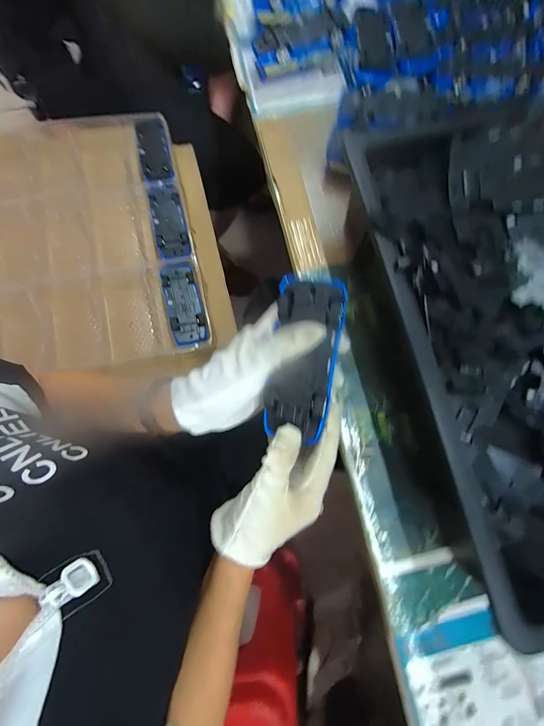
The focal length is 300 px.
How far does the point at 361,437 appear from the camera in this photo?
0.33 m

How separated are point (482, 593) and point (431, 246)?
343 millimetres

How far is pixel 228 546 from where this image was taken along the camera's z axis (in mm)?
236

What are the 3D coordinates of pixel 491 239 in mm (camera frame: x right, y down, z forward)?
(211, -118, 291)

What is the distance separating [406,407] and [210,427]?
8.39 inches

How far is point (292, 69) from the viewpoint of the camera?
413 mm

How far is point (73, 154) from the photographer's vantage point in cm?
56.8

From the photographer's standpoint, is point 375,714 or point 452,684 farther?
point 375,714

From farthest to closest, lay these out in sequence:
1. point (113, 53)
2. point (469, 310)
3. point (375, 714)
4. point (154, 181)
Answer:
1. point (375, 714)
2. point (113, 53)
3. point (154, 181)
4. point (469, 310)

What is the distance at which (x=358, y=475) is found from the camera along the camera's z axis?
32.5cm

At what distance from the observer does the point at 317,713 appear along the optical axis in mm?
874

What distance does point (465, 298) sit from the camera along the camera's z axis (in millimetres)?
269

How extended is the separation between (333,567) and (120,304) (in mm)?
1175

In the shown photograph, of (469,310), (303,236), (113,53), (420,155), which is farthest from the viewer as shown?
(113,53)

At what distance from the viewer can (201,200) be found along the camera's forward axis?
1.942 feet

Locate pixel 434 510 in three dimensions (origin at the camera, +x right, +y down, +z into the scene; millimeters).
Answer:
(172, 155, 318)

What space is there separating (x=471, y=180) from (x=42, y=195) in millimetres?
620

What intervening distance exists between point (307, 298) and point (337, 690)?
1.21m

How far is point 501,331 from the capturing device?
29.2 cm

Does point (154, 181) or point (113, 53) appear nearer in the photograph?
point (154, 181)

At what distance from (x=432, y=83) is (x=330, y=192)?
19.0 centimetres

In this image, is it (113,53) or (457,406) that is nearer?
(457,406)

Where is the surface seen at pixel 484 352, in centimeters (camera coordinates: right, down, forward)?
(20.8, -1.0, 29.7)
